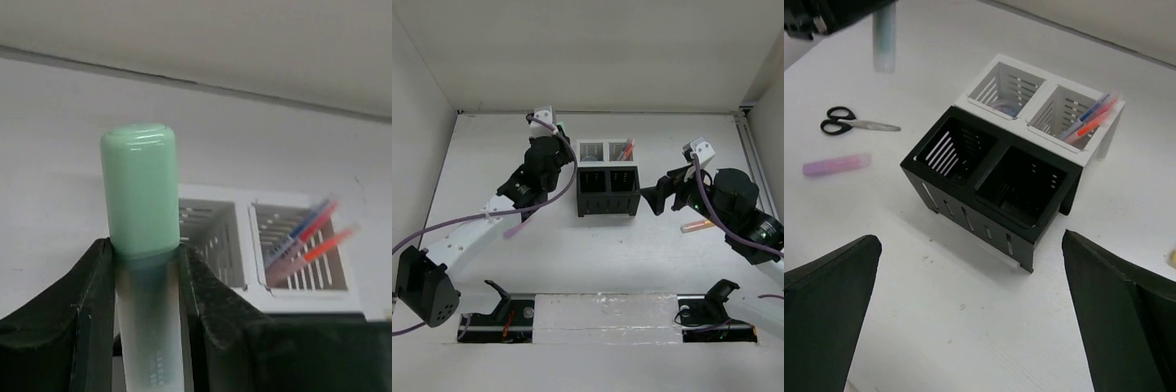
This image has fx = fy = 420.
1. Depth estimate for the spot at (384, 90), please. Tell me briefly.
That's 0.659 meters.
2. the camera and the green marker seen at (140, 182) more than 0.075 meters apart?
yes
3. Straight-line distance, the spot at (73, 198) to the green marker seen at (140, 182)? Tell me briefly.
roughly 0.341 meters
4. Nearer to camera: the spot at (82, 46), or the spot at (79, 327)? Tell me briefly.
Should be the spot at (79, 327).
